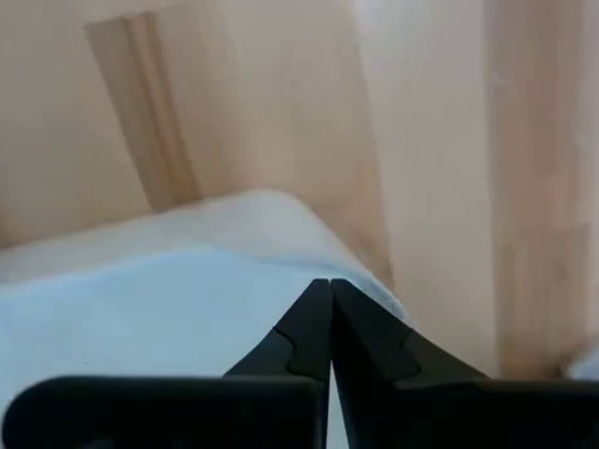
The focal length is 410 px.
[request] Now find how far pixel <28, 152> is from pixel <86, 152>. [mm] Return JSON.
[reply] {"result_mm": 20}
[request] the depth at pixel <86, 152> in mm? Return JSON.
[reply] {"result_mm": 144}
[request] Compute the depth of pixel <85, 258> in camera coordinates. [mm] Return JSON.
[reply] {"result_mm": 152}
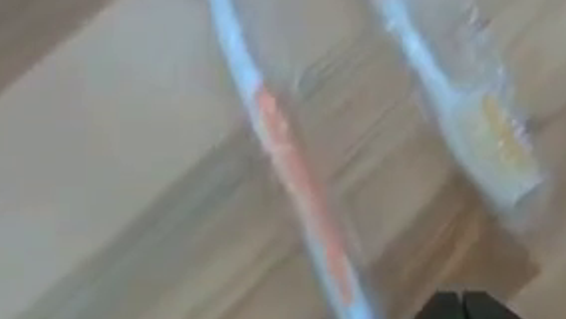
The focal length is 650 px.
[request] Now find how far pixel <44, 176> is from pixel <467, 184>. [mm] Return JSON.
[reply] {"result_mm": 109}
[request] the depth at pixel <455, 112> in mm? Return JSON.
[reply] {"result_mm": 174}
[request] Compute the depth of pixel <467, 184> in camera coordinates. [mm] Return JSON.
[reply] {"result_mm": 175}
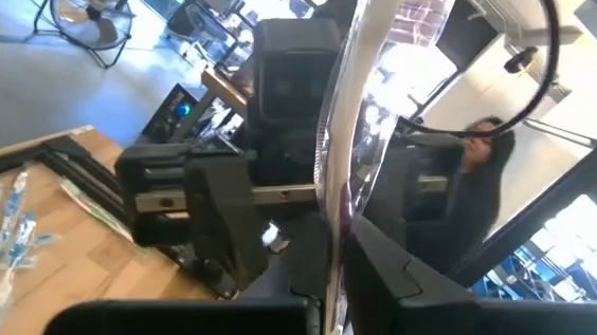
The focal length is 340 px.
[request] Now find how far pixel <238, 15> is from pixel <67, 284>. [mm] Return JSON.
[reply] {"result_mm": 3982}
[request] the depth at pixel <5, 133> in mm? Return JSON.
[reply] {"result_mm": 1704}
[request] Compute the depth of pixel <238, 15> in camera coordinates. [mm] Return JSON.
[reply] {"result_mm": 3950}
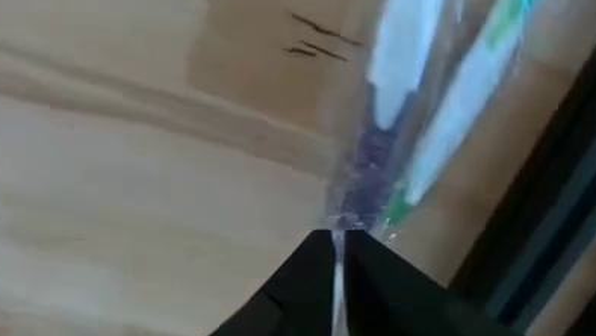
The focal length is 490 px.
[request] Now find how far pixel <70, 285> is from pixel <469, 38>. [mm] Return JSON.
[reply] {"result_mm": 145}
[request] the depth at pixel <15, 308> in mm? Return JSON.
[reply] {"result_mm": 162}
[request] Compute the depth of pixel <220, 44> in camera coordinates. [mm] Return JSON.
[reply] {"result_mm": 132}
